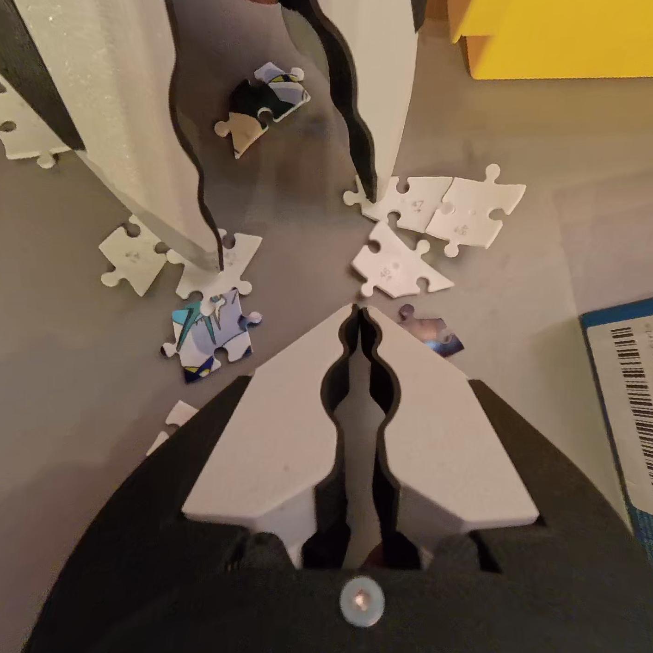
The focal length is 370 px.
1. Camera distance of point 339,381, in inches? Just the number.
4.1
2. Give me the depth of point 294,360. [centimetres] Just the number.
10.3
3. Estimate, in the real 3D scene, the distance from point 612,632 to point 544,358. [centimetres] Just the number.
12.5
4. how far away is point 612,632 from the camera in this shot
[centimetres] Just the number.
4.5
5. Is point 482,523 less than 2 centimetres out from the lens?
No
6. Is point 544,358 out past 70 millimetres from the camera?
Yes
